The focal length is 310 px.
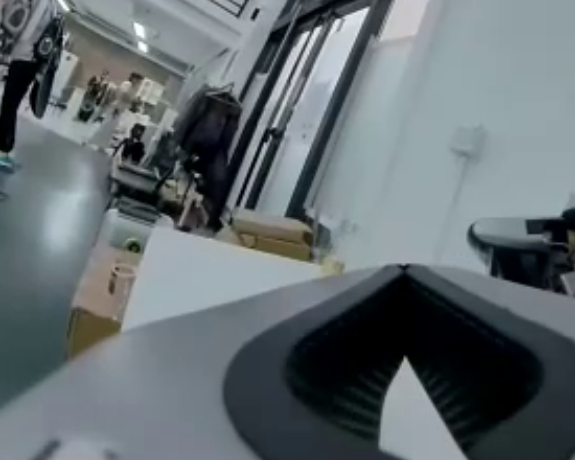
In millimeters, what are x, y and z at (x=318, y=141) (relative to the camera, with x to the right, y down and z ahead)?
(185, -563, 2018)

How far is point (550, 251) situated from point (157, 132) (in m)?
5.618

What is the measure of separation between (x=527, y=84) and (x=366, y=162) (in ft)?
3.683

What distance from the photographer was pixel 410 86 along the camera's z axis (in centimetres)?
98.2

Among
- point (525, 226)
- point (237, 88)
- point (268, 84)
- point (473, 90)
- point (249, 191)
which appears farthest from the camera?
point (237, 88)

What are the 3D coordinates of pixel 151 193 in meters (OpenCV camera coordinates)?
(-1.467, -0.328, 3.580)

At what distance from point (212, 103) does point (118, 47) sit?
15.837 feet

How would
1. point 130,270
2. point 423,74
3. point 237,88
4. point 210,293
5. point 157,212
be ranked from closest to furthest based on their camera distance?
point 210,293
point 423,74
point 130,270
point 157,212
point 237,88

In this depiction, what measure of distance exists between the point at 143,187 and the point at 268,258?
9.910 ft

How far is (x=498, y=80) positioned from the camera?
27.05 inches

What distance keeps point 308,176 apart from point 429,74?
1.195 m

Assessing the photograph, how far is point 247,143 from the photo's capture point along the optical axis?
11.626 feet

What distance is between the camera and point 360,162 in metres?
1.750

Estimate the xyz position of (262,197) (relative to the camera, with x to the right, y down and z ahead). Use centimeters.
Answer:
(-21.3, -26.6, 279.6)

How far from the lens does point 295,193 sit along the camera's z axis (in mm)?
2095

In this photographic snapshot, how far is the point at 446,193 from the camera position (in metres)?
0.819

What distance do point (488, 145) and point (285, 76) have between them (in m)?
2.760

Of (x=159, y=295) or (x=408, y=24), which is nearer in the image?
(x=159, y=295)

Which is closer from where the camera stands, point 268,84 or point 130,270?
point 130,270

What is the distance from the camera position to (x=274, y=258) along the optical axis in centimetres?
99.1

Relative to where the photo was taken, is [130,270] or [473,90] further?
[130,270]

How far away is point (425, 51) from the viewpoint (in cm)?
94.5

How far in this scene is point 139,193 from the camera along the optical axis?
3538 millimetres
